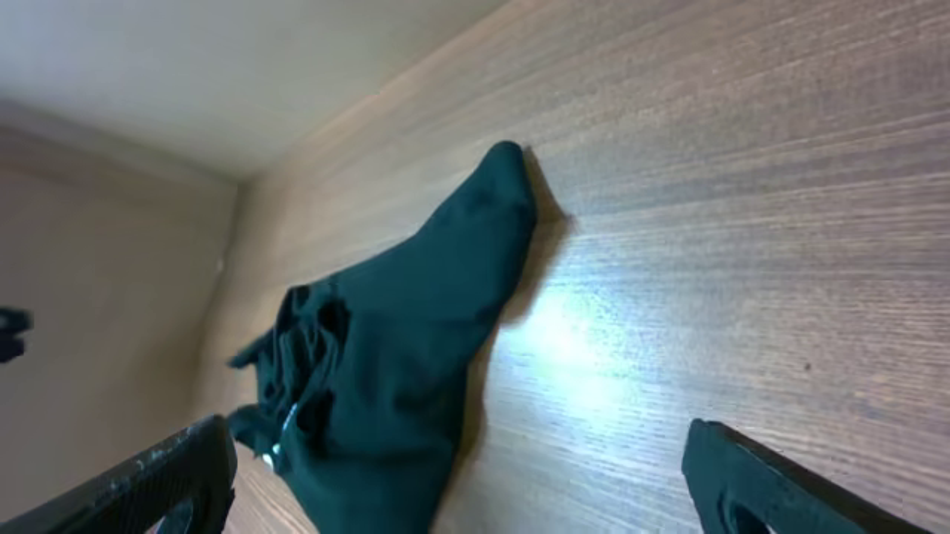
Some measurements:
<question>How far should the hand move laterally to line up with the garment at (385, 370)? Measure in centimetres.</question>
<answer>Looks like 7 centimetres left.</answer>
